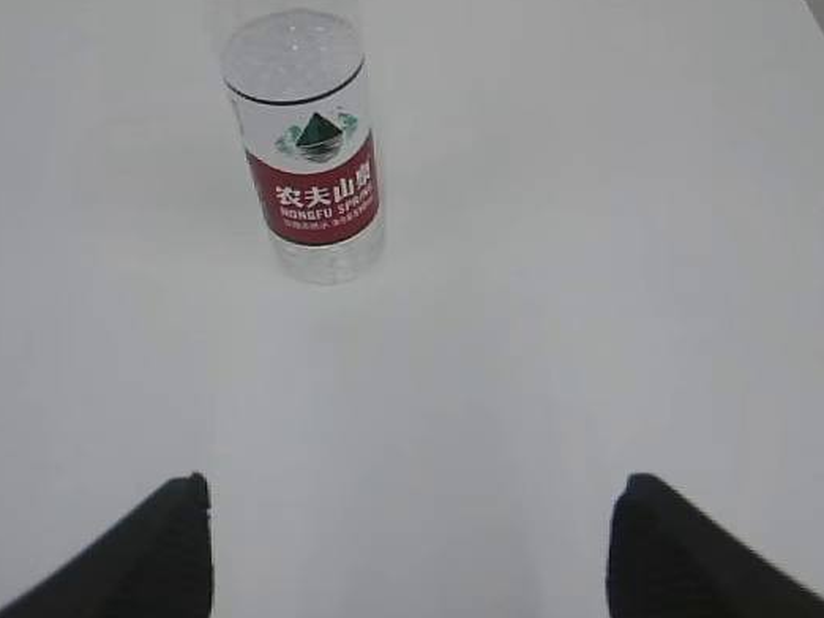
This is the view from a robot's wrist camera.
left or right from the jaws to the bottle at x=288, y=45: left
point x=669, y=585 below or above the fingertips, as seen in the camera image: below
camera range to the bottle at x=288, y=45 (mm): 311
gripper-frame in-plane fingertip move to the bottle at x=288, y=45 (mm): 42 to the left and 52 up
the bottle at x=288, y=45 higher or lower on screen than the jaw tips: higher
